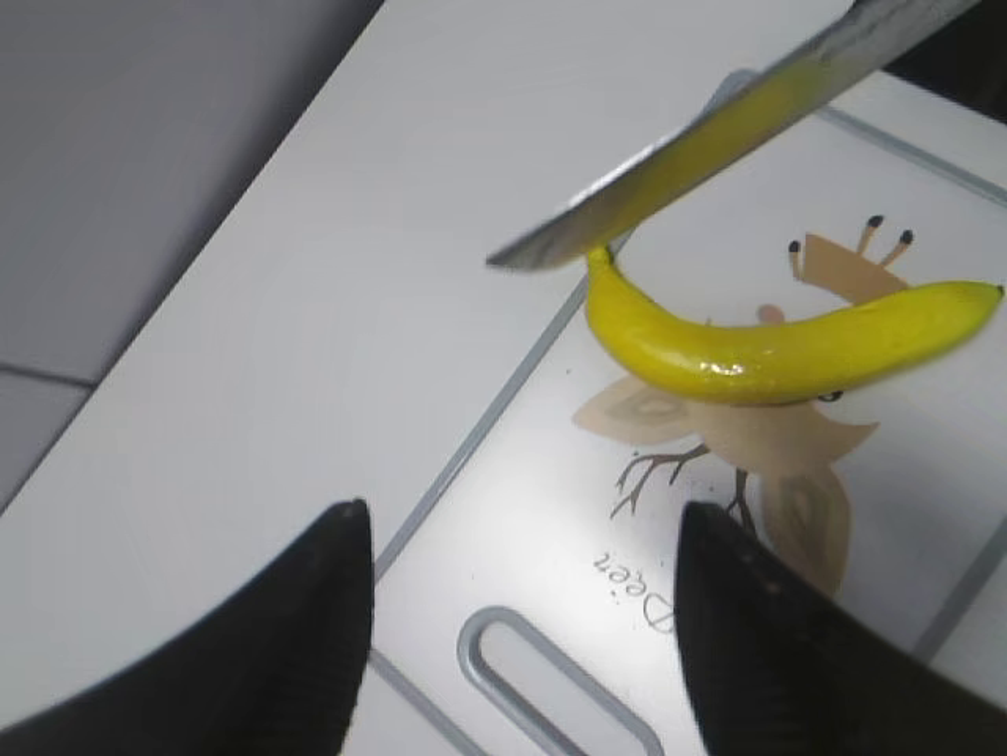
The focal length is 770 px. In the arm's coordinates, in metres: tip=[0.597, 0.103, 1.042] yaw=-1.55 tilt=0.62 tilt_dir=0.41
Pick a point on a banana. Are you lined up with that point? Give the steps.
Banana: pixel (798, 361)
Going straight down, the gripper lands at: (650, 533)
Offset right in the image ≈ 0.067 m
Offset up in the image ≈ 0.076 m
Image right, in the arm's axes = (cos(yaw), sin(yaw)) = (cos(-1.55), sin(-1.55)) = (0.021, -1.000)
Image up, in the arm's axes = (-sin(yaw), cos(yaw)) = (1.000, 0.021)
Move = offset right × image right + offset up × image up = 0.067 × (0.021, -1.000) + 0.076 × (1.000, 0.021) = (0.077, -0.065) m
Goal = tip + move = (0.597, 0.103) + (0.077, -0.065) = (0.674, 0.038) m
Length of the move = √(0.077² + (-0.065)²) = 0.101 m
Lined up (within 0.02 m)? 0.101 ≥ 0.02, so no
